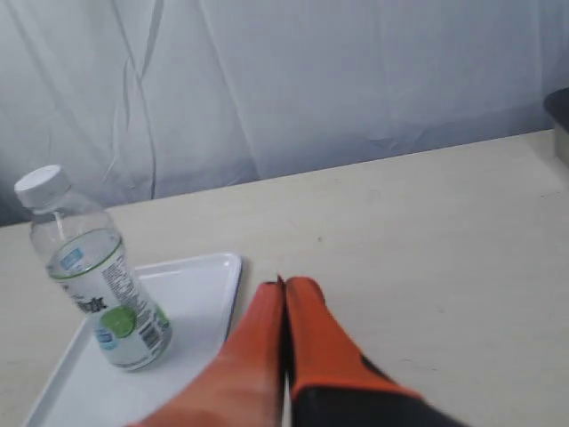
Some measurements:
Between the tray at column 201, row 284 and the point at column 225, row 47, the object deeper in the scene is the point at column 225, row 47.
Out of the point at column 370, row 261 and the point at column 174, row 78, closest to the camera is the point at column 370, row 261.
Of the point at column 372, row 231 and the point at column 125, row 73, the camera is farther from the point at column 125, row 73.
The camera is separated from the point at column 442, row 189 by 60 centimetres.
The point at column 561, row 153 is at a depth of 59 centimetres.
